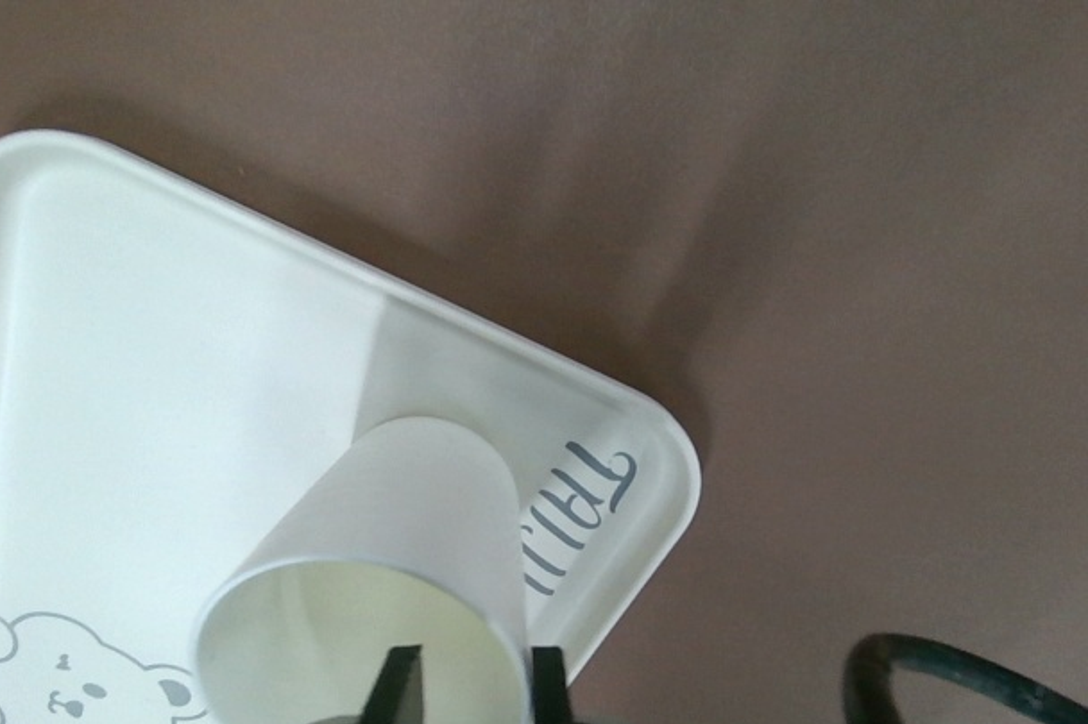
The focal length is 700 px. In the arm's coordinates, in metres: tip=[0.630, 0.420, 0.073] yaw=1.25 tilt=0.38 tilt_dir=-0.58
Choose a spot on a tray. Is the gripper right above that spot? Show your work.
Tray: pixel (167, 358)
Where the gripper would land: (506, 507)
Gap right in the image ≈ -0.103 m
Gap up in the image ≈ 0.052 m
Image right, in the arm's axes = (cos(yaw), sin(yaw)) = (cos(1.25), sin(1.25)) = (0.315, 0.949)
Image up, in the arm's axes = (-sin(yaw), cos(yaw)) = (-0.949, 0.315)
Move = gap right * image right + gap up * image up = -0.103 * (0.315, 0.949) + 0.052 * (-0.949, 0.315) = (-0.082, -0.081) m
Goal = tip + move = (0.630, 0.420) + (-0.082, -0.081) = (0.548, 0.339) m
Length of the move = sqrt((-0.082)^2 + (-0.081)^2) = 0.115 m
Lined up (within 0.02 m)? 0.115 >= 0.02, so no
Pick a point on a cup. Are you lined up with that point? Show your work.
Cup: pixel (398, 549)
Where the gripper would land: (506, 507)
Gap right in the image ≈ -0.012 m
Gap up in the image ≈ 0.045 m (measured parallel to the ground, though from here the point appears below the landing spot)
Image right, in the arm's axes = (cos(yaw), sin(yaw)) = (cos(1.25), sin(1.25)) = (0.315, 0.949)
Image up, in the arm's axes = (-sin(yaw), cos(yaw)) = (-0.949, 0.315)
Move = gap right * image right + gap up * image up = -0.012 * (0.315, 0.949) + 0.045 * (-0.949, 0.315) = (-0.046, 0.003) m
Goal = tip + move = (0.630, 0.420) + (-0.046, 0.003) = (0.584, 0.423) m
Length of the move = sqrt((-0.046)^2 + 0.003^2) = 0.046 m
Lined up (within 0.02 m)? 0.046 >= 0.02, so no
